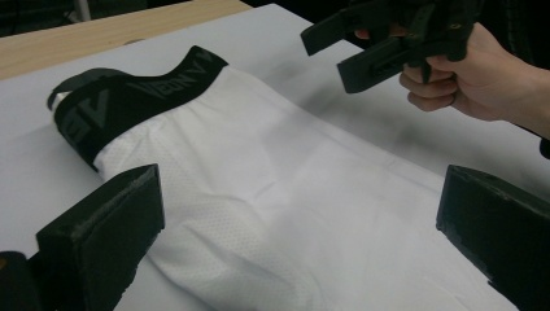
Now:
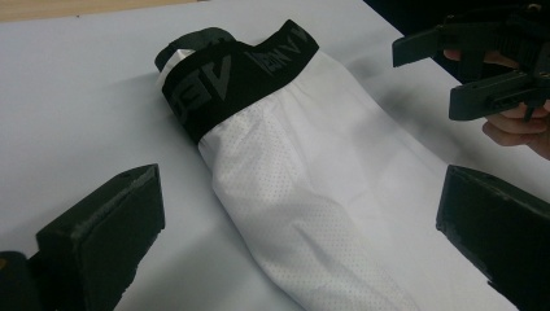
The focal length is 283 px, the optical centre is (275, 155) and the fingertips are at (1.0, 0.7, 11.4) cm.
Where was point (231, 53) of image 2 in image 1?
[109, 87]
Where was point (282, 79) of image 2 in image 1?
[177, 100]
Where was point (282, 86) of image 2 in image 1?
[176, 105]
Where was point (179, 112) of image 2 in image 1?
[74, 147]
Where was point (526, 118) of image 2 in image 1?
[424, 80]
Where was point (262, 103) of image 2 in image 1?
[149, 123]
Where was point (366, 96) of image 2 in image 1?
[281, 99]
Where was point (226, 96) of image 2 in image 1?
[105, 124]
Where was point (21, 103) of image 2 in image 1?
out of view
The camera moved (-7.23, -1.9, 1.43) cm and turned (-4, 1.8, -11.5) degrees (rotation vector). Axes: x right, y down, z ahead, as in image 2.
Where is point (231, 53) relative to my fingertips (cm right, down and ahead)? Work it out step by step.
In image 1: (109, 87)
Lens distortion: small
With the camera's turn undone = (109, 87) rotated by (4, -1.8, 11.5) degrees = (112, 30)
Parallax in x = 112 - 231 = -119 px
Pixels from centre = 112 - 275 = -163 px
Depth = (focal length * move right - pixels from centre * move ahead) / parallax = (283 * (-7.23) - (-163) * 1.43) / (-119) = (-2046.09 - (-233.09)) / (-119) = -1813 / (-119) = 15.2 cm
Right of the camera = (x - centre x) * depth / focal length = (231 - 275) * 15.2 / 283 = -2.4 cm
Down from the camera = (y - centre y) * depth / focal length = (53 - 155) * 15.2 / 283 = -5.5 cm
From the fingertips = (right, down, depth) - fingertips = (-2.4, -5.5, 15.2) - (1.0, 0.7, 11.4) = (-3.4, -6.2, 3.8) cm
If I closed now, would that point be between the fingertips? no
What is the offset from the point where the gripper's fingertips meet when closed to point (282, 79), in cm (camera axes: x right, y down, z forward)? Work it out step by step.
In image 1: (177, 100)
Lens distortion: small
With the camera's turn undone = (177, 100) rotated by (4, -1.8, 11.5) degrees = (180, 59)
Parallax in x = 180 - 282 = -102 px
Pixels from centre = 180 - 275 = -95 px
Depth = (focal length * move right - pixels from centre * move ahead) / parallax = (283 * (-7.23) - (-95) * 1.43) / (-102) = (-2046.09 - (-135.85)) / (-102) = -1910.24 / (-102) = 18.7 cm
Right of the camera = (x - centre x) * depth / focal length = (282 - 275) * 18.7 / 283 = 0.5 cm
Down from the camera = (y - centre y) * depth / focal length = (79 - 155) * 18.7 / 283 = -5.0 cm
From the fingertips = (right, down, depth) - fingertips = (0.5, -5.0, 18.7) - (1.0, 0.7, 11.4) = (-0.5, -5.7, 7.3) cm
If I closed now, would that point be between the fingertips? no
